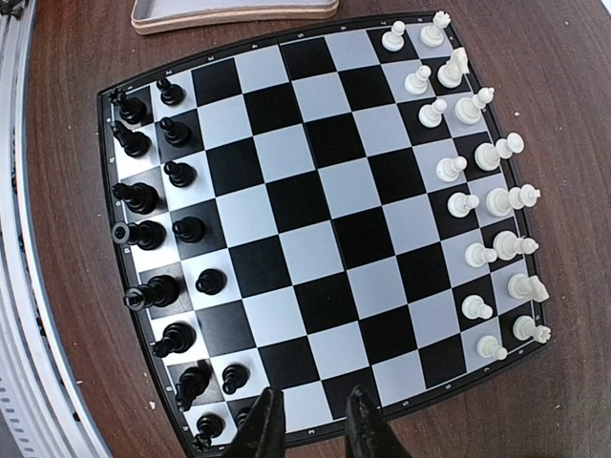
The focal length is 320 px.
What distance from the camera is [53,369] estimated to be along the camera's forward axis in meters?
0.19

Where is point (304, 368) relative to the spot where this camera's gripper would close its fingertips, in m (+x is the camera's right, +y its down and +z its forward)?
(-0.006, 0.032, 0.094)

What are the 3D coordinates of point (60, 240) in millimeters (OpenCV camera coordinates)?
(-195, 11, 201)

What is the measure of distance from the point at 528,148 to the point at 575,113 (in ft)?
0.29

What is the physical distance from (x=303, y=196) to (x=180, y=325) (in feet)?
0.36

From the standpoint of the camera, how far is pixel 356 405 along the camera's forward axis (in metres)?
0.08

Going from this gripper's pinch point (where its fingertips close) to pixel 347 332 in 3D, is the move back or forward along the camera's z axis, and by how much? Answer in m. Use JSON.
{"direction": "forward", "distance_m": 0.096}

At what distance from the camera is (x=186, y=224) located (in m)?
0.18

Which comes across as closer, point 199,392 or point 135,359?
point 199,392

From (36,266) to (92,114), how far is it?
0.436 feet

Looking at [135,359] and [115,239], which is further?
[135,359]

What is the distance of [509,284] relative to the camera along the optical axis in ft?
0.63

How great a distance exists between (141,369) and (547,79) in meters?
0.42

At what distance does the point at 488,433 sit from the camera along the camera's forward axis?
202mm

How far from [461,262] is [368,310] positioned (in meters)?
0.07

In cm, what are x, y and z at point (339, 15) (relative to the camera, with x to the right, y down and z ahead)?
(2.3, -16.8, 22.1)

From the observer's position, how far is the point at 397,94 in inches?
7.87

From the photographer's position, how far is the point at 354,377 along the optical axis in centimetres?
18.7

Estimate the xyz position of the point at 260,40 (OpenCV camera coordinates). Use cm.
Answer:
(-3.5, -13.1, 20.0)

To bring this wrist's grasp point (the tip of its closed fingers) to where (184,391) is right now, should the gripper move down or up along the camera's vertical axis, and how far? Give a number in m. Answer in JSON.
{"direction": "down", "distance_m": 0.041}

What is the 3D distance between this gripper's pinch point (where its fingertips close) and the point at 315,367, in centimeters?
9.9

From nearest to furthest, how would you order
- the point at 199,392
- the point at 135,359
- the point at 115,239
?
the point at 115,239, the point at 199,392, the point at 135,359

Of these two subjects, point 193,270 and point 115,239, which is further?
point 193,270

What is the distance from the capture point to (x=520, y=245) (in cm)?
16.9

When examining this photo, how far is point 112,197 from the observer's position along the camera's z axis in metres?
0.19

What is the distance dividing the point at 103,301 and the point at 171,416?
3.74 inches

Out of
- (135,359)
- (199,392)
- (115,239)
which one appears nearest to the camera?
(115,239)
